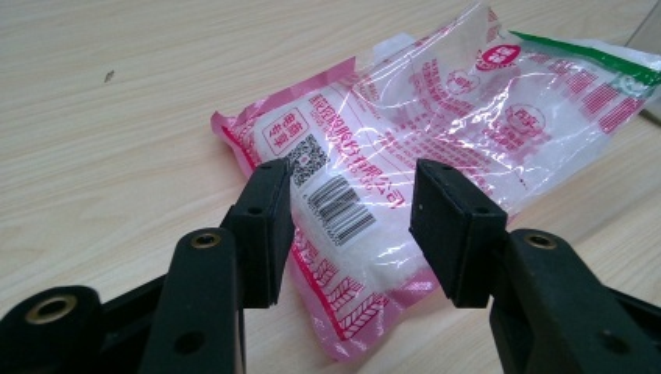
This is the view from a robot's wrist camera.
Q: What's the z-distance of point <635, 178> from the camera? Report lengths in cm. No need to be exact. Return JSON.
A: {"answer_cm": 21}
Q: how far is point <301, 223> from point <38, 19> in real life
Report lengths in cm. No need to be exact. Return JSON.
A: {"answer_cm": 35}
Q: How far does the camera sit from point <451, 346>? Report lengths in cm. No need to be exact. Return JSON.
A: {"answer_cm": 15}
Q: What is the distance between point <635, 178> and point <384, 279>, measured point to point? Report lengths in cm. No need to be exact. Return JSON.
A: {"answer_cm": 19}
